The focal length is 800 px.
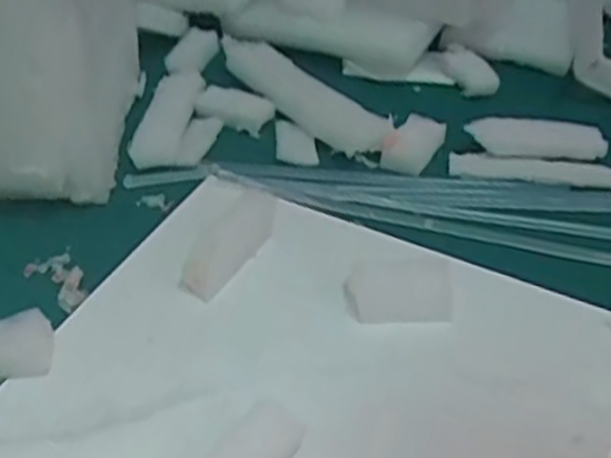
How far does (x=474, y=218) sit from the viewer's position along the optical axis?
22.00 inches

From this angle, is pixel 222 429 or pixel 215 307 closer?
pixel 222 429

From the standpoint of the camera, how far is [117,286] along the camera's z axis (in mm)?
480

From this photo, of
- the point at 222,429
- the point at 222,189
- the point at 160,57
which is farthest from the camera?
the point at 160,57

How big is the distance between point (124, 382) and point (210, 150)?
0.722 feet

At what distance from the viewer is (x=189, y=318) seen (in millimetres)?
467

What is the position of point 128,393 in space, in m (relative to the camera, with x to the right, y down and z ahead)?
(-0.094, 0.087, 0.423)

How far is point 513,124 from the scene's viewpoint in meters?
0.593

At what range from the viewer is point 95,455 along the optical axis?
393 millimetres

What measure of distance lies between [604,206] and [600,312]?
0.355 ft

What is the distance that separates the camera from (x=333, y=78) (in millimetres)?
649

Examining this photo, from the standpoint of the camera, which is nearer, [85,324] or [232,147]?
[85,324]

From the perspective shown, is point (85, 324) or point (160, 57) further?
point (160, 57)

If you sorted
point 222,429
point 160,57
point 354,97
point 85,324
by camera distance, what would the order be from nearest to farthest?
point 222,429
point 85,324
point 354,97
point 160,57

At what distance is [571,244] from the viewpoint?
544mm

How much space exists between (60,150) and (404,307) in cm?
23.7

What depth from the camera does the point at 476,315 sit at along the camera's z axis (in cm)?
47.2

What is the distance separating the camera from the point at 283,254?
1.659 ft

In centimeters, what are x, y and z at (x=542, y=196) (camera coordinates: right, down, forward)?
(16.9, -2.3, 57.1)

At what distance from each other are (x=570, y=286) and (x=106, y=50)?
0.362 m

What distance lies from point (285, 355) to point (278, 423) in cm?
4.8

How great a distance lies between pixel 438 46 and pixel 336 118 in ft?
0.571

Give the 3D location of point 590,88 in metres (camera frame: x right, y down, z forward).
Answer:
(0.239, -0.118, 0.672)
